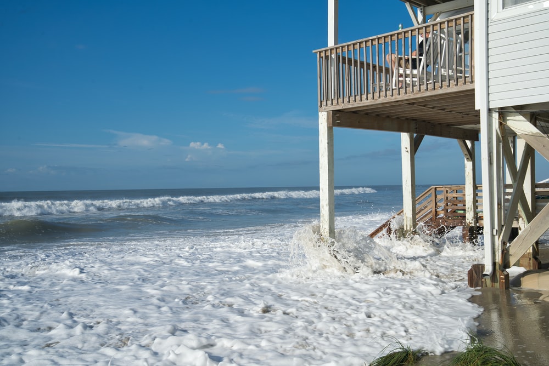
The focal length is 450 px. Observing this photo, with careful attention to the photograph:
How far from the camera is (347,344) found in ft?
15.1

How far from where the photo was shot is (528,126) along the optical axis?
6.59 metres

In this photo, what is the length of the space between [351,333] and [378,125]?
5.27m

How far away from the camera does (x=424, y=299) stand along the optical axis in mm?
6281

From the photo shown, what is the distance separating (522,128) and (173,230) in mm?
16337

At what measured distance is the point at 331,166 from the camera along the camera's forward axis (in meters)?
8.27

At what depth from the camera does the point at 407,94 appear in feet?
24.2

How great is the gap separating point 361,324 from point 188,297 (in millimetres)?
3042

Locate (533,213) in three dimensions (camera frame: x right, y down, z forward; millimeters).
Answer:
(4828, 568, 8461)

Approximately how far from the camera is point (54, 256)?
41.4 feet

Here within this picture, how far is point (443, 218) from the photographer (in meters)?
12.9

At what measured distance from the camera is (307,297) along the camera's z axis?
263 inches

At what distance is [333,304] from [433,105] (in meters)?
4.19

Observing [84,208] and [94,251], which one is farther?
[84,208]

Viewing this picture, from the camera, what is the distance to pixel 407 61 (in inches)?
351

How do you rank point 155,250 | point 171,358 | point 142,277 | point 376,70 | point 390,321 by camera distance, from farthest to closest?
1. point 155,250
2. point 142,277
3. point 376,70
4. point 390,321
5. point 171,358

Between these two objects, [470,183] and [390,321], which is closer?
[390,321]

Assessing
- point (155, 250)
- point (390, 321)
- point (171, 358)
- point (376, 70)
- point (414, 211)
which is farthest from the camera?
point (155, 250)

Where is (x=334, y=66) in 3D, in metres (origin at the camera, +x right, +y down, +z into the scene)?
(1.09, -2.11, 8.21)

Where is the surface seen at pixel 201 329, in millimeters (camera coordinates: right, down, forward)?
(-856, 1721, 5336)

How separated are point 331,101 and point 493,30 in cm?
280

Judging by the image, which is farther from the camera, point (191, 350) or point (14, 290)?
point (14, 290)

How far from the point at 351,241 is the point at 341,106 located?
2.53 m
